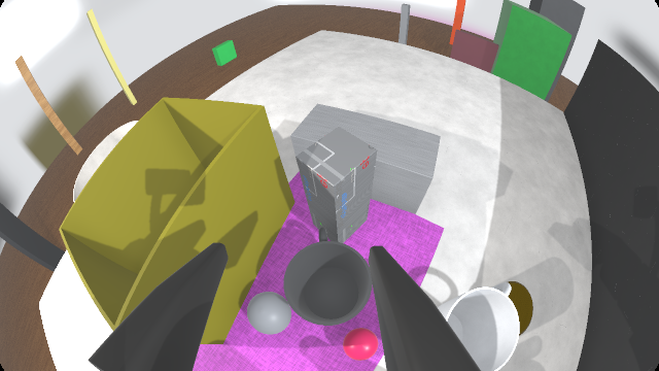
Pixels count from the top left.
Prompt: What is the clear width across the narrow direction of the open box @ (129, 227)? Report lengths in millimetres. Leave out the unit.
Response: 199

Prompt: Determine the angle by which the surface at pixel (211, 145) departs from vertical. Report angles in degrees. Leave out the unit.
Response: 0

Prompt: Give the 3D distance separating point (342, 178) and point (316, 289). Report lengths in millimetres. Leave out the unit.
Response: 171

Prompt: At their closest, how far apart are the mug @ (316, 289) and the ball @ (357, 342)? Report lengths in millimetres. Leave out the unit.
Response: 15

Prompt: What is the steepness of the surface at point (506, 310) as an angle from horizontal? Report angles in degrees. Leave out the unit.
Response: 89

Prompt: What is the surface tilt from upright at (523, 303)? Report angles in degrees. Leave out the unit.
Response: 90

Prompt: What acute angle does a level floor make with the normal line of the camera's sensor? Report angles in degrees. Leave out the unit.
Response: 54

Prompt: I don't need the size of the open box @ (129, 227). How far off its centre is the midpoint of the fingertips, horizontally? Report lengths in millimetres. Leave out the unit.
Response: 214

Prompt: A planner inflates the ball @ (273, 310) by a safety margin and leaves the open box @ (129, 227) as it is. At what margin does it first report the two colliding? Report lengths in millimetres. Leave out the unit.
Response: 23

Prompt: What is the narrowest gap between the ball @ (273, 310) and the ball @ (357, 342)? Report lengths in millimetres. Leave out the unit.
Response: 70

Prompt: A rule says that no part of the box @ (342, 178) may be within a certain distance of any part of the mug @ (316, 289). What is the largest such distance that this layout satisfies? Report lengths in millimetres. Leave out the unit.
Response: 5

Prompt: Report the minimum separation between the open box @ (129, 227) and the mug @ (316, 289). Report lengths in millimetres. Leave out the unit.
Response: 63

